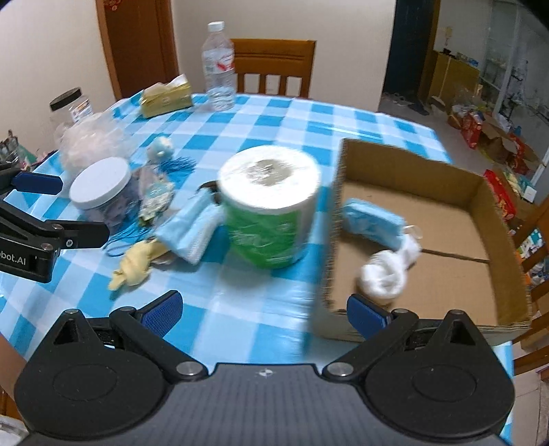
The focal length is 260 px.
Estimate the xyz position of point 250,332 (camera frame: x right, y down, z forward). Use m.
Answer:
(-0.015, 0.096, 0.242)

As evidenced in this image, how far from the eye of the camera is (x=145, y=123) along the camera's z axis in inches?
21.34

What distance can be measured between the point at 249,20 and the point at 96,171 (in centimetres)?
197.2

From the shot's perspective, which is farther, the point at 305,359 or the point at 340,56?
the point at 340,56

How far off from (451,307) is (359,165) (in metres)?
0.236

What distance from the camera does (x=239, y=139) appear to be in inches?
18.45

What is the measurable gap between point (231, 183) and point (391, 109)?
3054 mm

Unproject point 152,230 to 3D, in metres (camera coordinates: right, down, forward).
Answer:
(-0.147, -0.007, 0.306)

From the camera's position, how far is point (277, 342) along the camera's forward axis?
235 mm

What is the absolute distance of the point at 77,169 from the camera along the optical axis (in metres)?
0.330

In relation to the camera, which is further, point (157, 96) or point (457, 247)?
point (157, 96)

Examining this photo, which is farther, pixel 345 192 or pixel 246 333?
pixel 345 192

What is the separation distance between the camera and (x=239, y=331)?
0.242 m

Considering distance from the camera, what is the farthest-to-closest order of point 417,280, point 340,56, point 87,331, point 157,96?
point 340,56
point 157,96
point 417,280
point 87,331

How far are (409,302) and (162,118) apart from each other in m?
0.636

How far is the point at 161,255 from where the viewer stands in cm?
28.3

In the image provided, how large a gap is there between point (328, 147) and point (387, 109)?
8.877ft

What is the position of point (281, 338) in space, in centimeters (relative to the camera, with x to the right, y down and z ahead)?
(1.5, 10.1, 23.8)

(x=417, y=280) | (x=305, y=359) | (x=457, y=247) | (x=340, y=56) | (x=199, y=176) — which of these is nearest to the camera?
(x=305, y=359)

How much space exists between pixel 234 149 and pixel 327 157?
0.168 meters

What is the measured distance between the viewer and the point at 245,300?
26.5 cm

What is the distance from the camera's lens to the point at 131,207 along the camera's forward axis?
327 mm

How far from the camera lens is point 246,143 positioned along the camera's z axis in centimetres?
45.7
